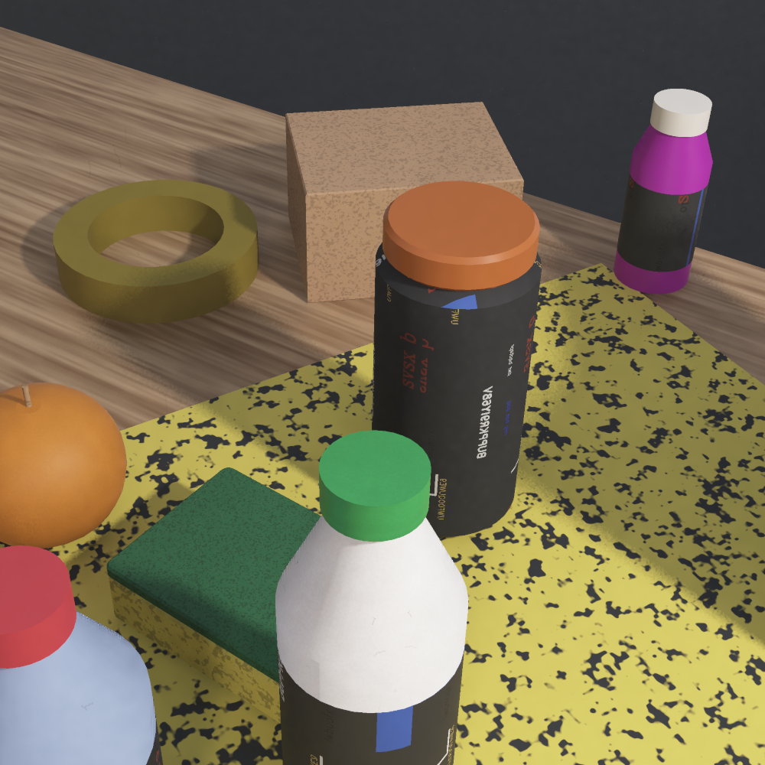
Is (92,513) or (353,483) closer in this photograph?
(353,483)

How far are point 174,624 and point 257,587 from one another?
0.035 meters

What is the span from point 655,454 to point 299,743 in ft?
0.909

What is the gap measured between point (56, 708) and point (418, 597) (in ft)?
0.326

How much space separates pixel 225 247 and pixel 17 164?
200 millimetres

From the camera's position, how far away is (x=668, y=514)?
0.562 meters

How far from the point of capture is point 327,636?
34.2cm

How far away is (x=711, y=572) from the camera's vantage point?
0.535 meters

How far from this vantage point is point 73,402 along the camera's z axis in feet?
1.697

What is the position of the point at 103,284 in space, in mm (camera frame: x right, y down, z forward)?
(-148, -52, 659)

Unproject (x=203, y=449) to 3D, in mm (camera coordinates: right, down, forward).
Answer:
(-85, 32, 590)

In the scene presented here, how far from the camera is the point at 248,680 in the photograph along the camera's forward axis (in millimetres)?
465

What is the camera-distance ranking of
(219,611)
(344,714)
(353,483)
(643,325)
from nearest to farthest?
(353,483), (344,714), (219,611), (643,325)

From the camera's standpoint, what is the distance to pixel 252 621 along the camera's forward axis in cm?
46.8

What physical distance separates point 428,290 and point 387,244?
0.080ft

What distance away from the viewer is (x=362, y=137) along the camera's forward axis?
0.695 meters

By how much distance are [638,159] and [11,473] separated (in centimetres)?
36.5

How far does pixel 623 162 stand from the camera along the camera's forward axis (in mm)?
2071

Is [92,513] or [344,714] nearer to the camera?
[344,714]

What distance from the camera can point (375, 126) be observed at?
705 millimetres

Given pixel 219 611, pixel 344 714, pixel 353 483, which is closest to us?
pixel 353 483

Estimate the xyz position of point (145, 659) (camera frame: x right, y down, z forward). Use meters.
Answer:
(-0.094, 0.110, 0.492)
